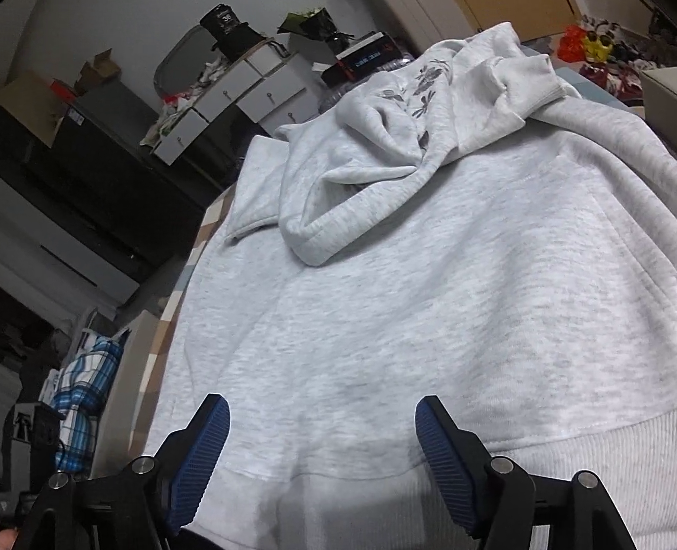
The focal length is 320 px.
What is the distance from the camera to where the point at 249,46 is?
122.4 centimetres

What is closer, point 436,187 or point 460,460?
point 460,460

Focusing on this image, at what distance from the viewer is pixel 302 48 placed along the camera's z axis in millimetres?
1430

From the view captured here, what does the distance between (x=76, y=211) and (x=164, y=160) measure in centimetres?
104.0

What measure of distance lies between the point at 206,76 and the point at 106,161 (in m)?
0.814

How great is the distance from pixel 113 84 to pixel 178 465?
2.412 metres

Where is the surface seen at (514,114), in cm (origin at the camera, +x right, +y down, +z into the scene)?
(13.8, -13.1, 20.4)

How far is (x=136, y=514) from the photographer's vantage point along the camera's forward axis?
4.6cm

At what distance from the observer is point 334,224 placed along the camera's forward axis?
24.5 centimetres

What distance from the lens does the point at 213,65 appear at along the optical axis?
4.391 feet

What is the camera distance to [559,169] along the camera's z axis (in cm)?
15.4

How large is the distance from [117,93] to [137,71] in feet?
0.660

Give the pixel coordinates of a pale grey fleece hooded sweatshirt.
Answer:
[445,277]

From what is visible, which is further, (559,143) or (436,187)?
(436,187)

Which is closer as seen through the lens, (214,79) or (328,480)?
(328,480)

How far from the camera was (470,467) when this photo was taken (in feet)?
0.227

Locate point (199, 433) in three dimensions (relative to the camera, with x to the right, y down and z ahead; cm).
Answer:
(-4.2, 4.7, 8.1)

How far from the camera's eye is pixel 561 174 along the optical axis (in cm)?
15.1
